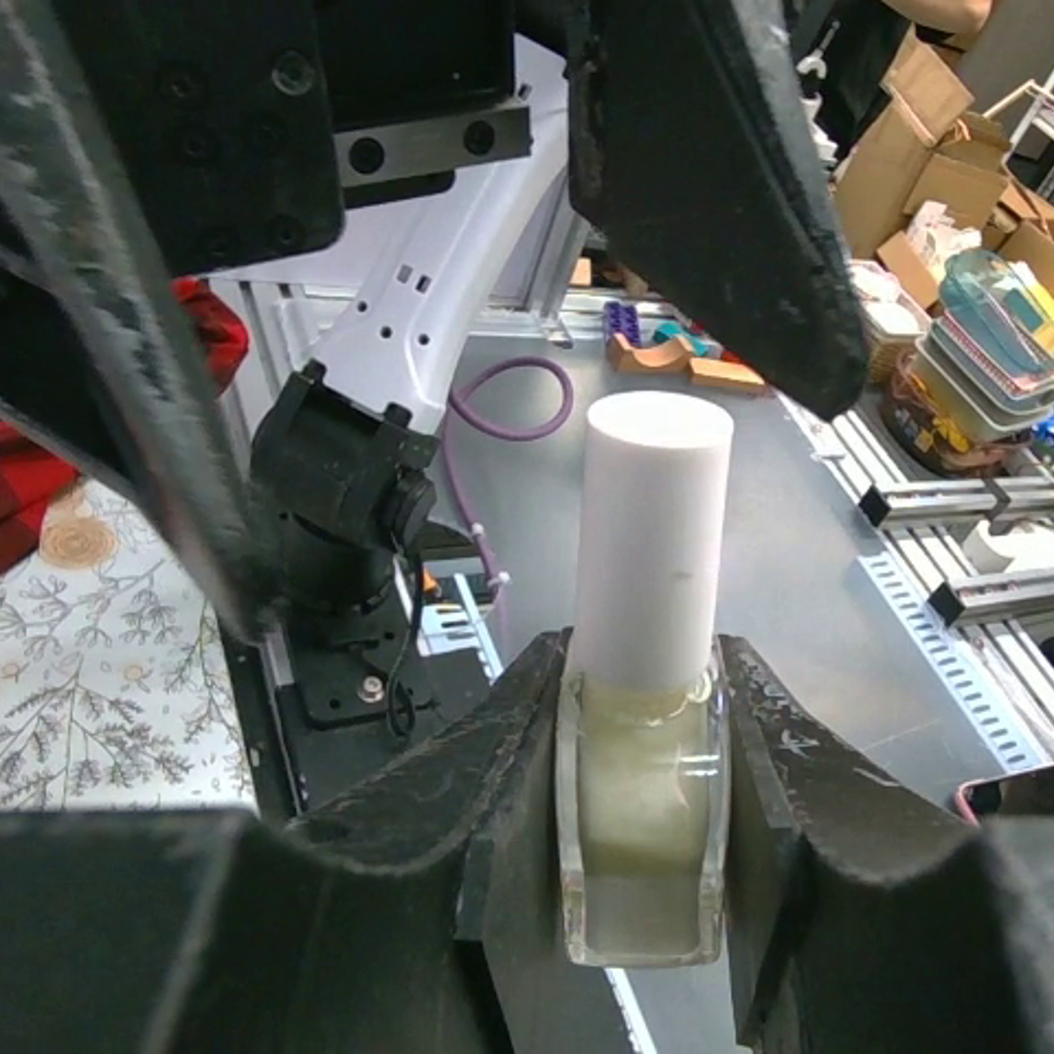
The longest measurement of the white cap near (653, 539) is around 33 millimeters.
